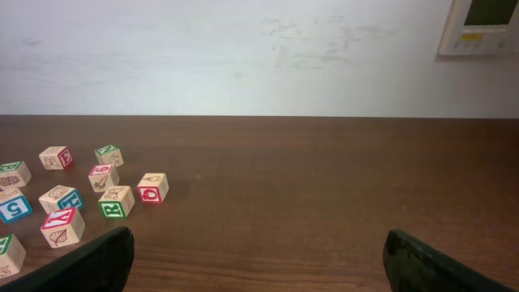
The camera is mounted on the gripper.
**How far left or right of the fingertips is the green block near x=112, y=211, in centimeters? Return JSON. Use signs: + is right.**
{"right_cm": -18.9}

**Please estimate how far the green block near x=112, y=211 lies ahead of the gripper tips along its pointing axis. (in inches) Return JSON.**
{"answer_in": 7.8}

